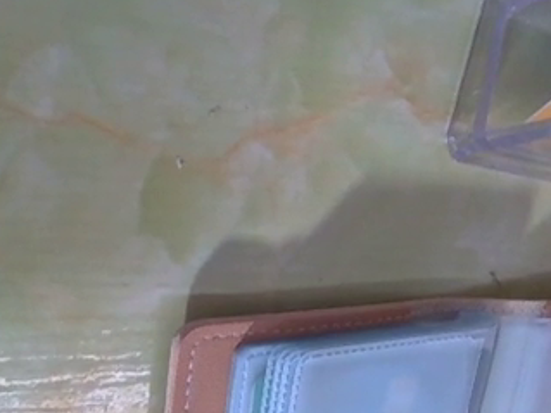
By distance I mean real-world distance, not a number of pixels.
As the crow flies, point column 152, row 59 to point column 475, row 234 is 0.091 meters.
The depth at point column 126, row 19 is 0.114 meters.
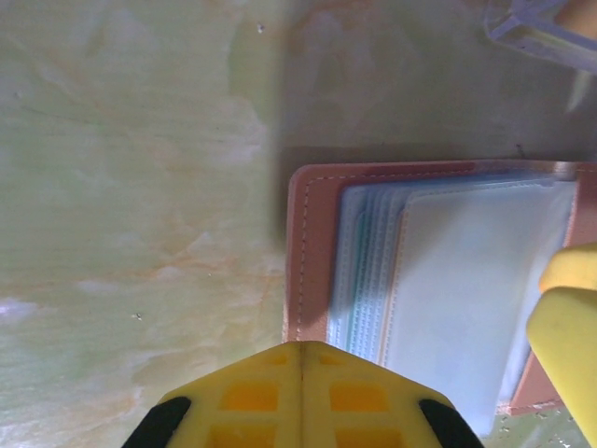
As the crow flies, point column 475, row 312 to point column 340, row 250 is 0.053 meters.
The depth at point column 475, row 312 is 0.112 meters.
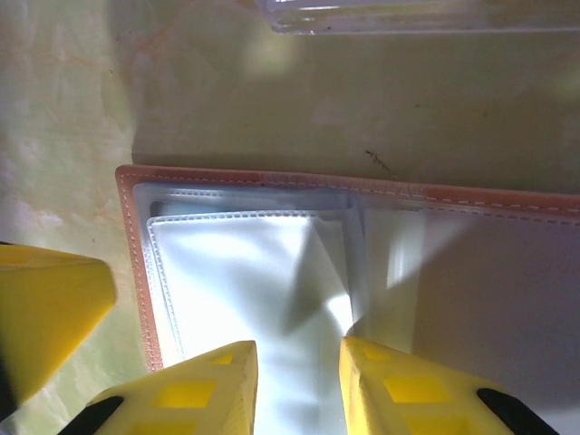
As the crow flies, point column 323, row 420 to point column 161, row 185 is 0.088 meters.
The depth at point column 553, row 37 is 0.063 meters.
